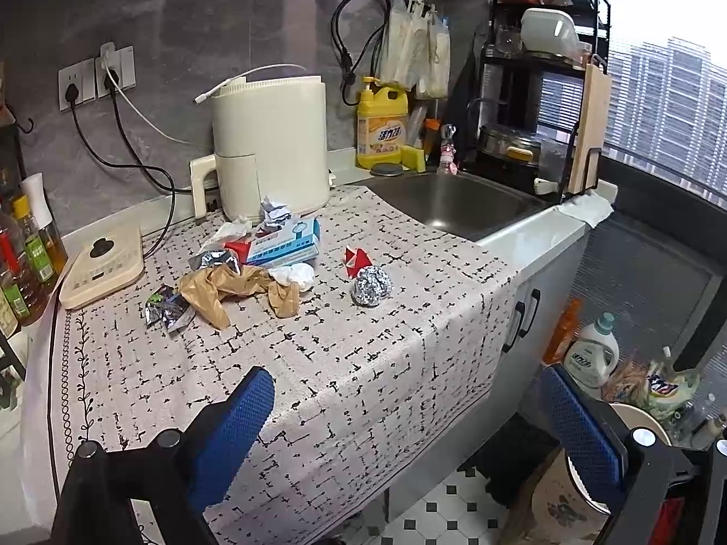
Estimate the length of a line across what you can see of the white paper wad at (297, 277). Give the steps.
True size: about 5.0 cm
Edges: (276, 281), (315, 274)
Size in the image = sqrt((315 - 276)^2 + (281 - 274)^2) = 40 px
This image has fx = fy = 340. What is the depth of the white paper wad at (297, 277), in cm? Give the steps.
Depth = focal length * true size / size in the image = 340 * 5.0 / 40 = 42.5 cm
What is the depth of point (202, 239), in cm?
52.3
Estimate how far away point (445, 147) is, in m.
0.740
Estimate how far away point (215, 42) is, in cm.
49.5
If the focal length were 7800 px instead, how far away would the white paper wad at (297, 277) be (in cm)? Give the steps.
Depth = focal length * true size / size in the image = 7800 * 5.0 / 40 = 975.0 cm
